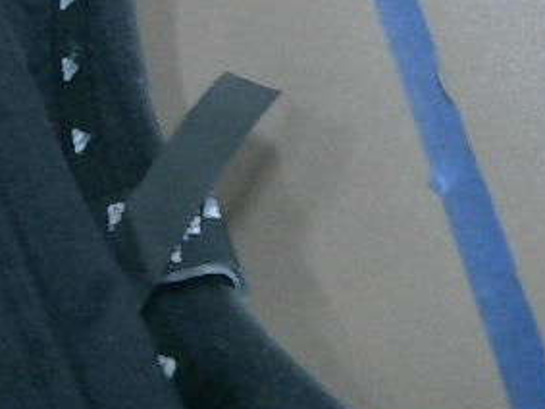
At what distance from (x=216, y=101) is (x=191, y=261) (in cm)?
4.1

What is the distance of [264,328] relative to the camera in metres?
0.187

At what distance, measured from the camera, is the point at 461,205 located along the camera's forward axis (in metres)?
0.186

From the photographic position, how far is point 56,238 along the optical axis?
0.184 metres

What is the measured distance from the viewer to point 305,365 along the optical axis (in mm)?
182

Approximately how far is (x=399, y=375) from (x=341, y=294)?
20 millimetres

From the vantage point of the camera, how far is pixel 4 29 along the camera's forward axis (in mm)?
206

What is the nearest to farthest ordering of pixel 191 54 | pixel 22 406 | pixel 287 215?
pixel 22 406
pixel 287 215
pixel 191 54

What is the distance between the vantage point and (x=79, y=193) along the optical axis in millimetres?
190

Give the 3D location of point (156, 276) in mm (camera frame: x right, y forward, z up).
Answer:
(-23, 183, -14)

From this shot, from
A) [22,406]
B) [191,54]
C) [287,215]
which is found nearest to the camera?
[22,406]

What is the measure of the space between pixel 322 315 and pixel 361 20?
7.1cm

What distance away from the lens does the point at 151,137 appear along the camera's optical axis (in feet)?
0.662

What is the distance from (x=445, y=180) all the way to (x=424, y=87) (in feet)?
0.076

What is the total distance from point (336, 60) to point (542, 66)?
47 millimetres

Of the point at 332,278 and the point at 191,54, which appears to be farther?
the point at 191,54

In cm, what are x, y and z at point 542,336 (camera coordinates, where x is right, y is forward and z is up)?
(5.3, 17.3, -2.6)

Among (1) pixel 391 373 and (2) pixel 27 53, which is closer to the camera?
(1) pixel 391 373

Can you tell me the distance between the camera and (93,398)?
0.563ft

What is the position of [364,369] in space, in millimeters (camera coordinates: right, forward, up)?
(18, 179, -32)

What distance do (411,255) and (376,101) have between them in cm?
3.7

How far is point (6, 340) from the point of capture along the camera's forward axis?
17.8cm

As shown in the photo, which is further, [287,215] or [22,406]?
[287,215]
